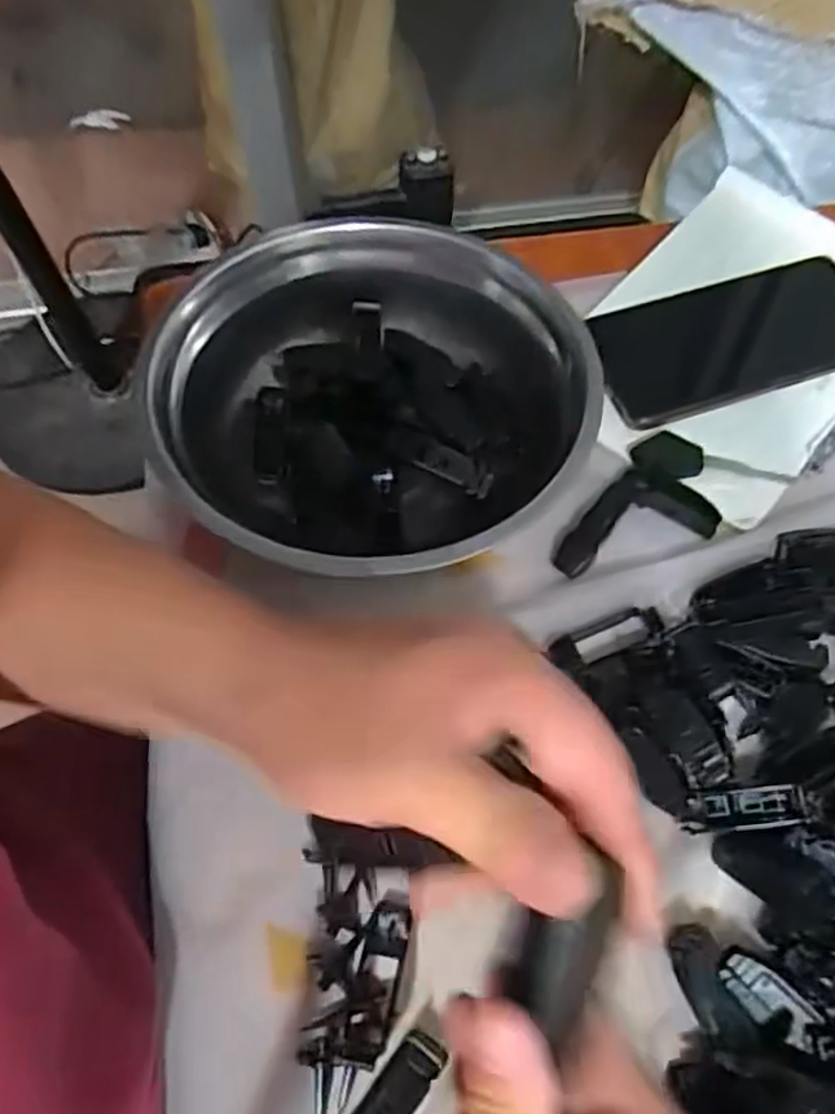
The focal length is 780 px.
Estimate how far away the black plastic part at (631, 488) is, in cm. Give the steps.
Edges: (551, 560), (719, 512)
True span ≈ 8.6 cm
Apparent span = sqrt((719 - 551)^2 + (560 - 512)^2) = 175 px
Distance = focal length * true span / apparent span = 780 * 8.6 / 175 = 38.3 cm
